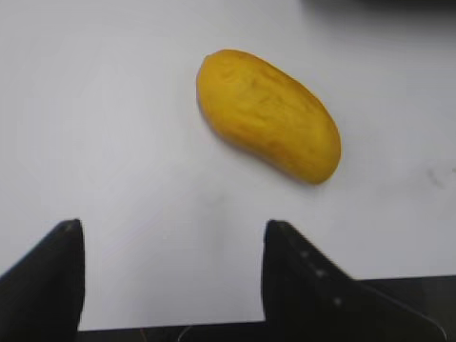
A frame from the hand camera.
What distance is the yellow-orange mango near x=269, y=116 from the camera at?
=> 33.0 centimetres.
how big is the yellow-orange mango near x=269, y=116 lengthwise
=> 12.0 centimetres.
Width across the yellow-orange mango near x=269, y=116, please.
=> 6.4 centimetres.
